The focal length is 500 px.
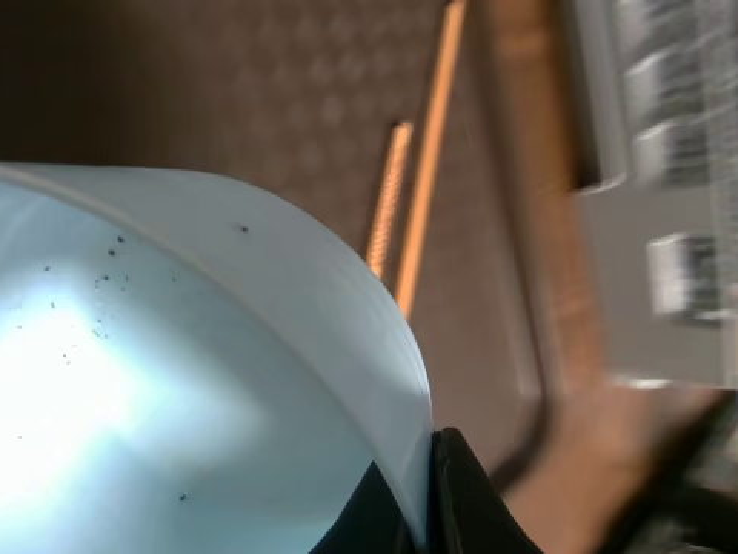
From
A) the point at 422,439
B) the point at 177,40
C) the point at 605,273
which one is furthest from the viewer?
the point at 605,273

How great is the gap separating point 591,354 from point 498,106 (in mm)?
204

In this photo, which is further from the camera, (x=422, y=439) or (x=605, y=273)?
(x=605, y=273)

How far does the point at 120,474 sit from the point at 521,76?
29.8 cm

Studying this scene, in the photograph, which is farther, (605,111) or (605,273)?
(605,273)

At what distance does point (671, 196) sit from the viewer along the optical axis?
0.956 feet

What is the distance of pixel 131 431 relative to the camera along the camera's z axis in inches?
4.83

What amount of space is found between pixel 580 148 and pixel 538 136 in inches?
1.56

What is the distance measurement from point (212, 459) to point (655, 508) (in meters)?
0.449

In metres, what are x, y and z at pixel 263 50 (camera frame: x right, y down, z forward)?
(-0.044, -0.097, 0.218)

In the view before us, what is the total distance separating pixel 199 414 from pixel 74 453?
2.6 cm

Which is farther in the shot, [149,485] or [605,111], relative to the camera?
[605,111]

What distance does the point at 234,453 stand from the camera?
0.126m

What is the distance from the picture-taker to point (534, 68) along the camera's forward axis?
1.026 ft

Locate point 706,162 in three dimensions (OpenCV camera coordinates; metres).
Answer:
(0.195, -0.066, 0.269)

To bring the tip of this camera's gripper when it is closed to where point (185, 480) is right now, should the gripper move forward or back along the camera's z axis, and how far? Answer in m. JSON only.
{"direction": "forward", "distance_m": 0.031}

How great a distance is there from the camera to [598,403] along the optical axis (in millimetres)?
385

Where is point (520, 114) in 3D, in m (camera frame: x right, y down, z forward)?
(0.097, -0.103, 0.310)

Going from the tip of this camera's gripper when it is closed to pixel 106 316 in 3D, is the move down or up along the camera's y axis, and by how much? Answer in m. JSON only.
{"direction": "up", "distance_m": 0.025}

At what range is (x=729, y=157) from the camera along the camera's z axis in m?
0.259

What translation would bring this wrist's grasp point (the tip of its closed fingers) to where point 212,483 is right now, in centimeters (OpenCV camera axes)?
(-4.7, 1.7, 3.2)

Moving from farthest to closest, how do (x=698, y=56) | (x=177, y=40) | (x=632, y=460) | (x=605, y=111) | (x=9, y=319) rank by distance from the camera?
(x=632, y=460)
(x=605, y=111)
(x=698, y=56)
(x=177, y=40)
(x=9, y=319)

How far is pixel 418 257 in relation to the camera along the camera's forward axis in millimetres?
272

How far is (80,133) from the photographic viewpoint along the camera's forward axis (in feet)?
0.610

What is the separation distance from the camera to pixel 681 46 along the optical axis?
0.259m

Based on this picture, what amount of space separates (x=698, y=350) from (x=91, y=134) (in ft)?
1.170

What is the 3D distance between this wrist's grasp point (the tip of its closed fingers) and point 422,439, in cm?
1.9
